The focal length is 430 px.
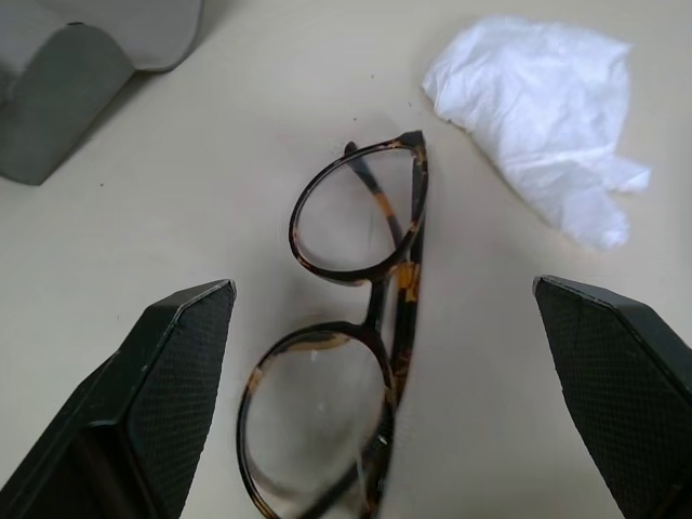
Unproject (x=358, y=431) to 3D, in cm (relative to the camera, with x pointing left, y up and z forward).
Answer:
(-0.5, -4.8, 11.9)

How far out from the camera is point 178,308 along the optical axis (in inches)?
2.89

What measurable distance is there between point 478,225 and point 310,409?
81 mm

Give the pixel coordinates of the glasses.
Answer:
(350,328)

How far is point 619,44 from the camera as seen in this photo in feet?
0.532

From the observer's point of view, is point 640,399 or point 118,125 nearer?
point 640,399

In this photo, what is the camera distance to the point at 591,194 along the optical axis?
0.451ft

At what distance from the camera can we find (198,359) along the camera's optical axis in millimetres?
77

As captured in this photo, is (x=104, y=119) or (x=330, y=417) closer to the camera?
(x=330, y=417)

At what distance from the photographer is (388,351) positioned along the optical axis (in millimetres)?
128

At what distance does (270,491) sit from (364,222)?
8.7cm

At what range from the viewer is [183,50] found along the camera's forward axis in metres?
0.178

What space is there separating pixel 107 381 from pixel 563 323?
0.276 ft

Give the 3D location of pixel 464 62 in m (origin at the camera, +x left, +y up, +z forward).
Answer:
(-0.047, 0.075, 0.160)

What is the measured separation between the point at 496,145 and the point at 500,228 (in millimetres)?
29

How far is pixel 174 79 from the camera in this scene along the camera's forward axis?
0.582 feet

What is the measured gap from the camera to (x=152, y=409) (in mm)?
61

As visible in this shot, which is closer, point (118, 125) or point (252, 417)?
point (252, 417)
